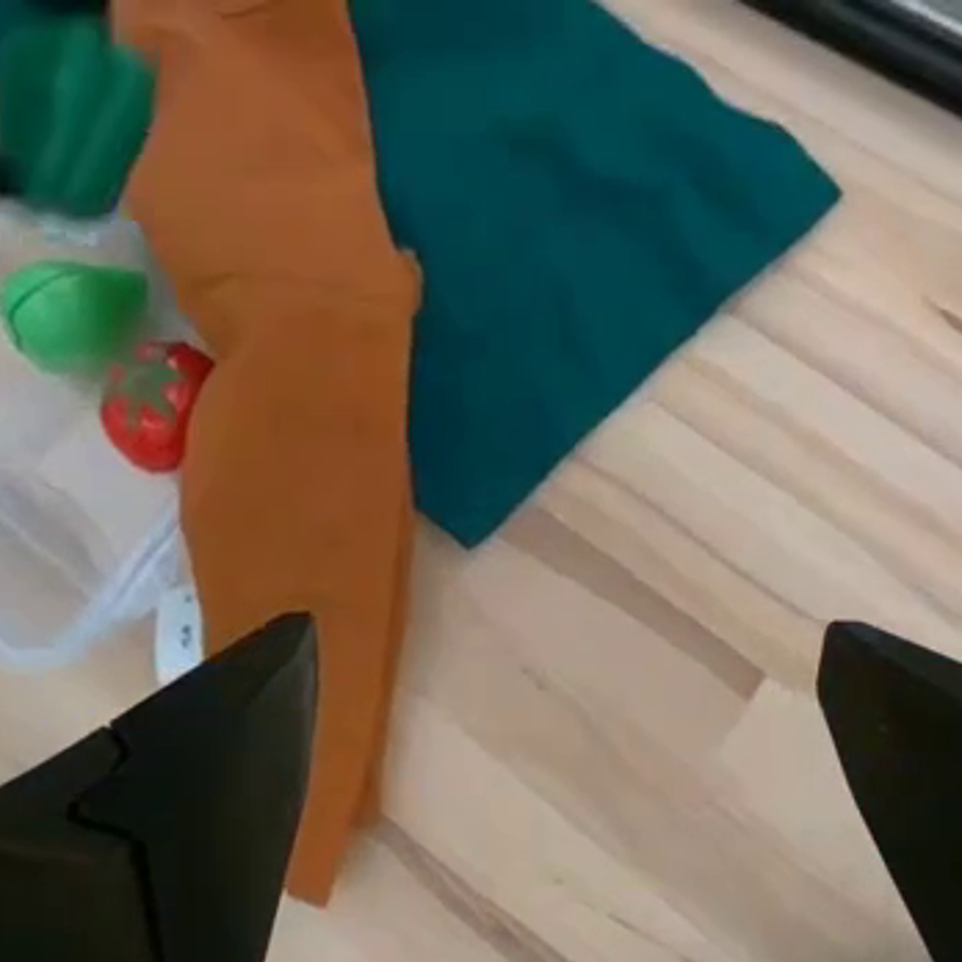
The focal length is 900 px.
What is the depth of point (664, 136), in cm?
40.1
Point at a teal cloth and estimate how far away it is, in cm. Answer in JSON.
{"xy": [592, 197], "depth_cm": 40.2}
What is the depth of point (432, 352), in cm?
39.9
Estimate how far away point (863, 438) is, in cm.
36.6
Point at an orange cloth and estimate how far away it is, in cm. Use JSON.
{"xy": [255, 208], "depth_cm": 36.2}
